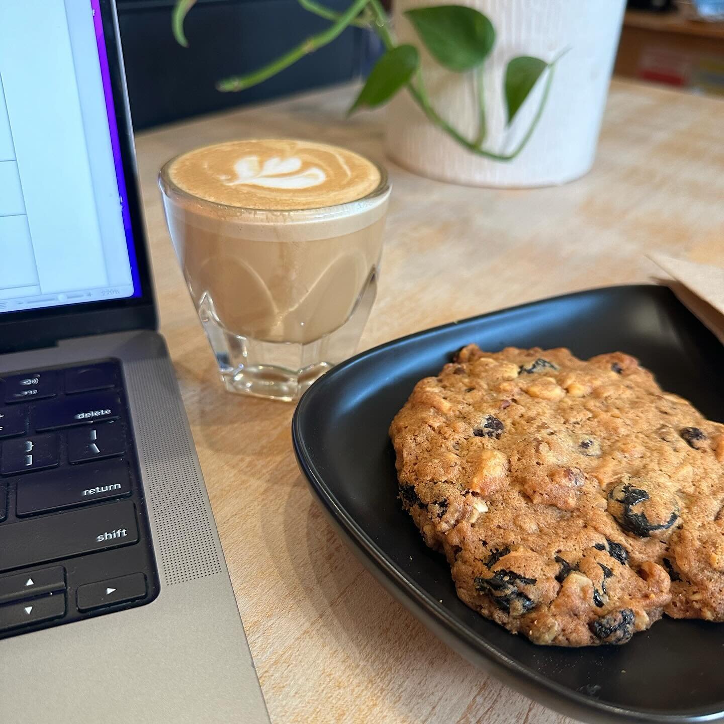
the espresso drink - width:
7 cm
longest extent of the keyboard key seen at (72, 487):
3 cm
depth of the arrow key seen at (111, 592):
25 cm
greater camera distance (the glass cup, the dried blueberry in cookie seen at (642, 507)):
The glass cup
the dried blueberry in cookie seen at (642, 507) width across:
2 cm
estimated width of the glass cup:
8 cm
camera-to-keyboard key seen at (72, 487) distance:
27 cm
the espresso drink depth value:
29 cm
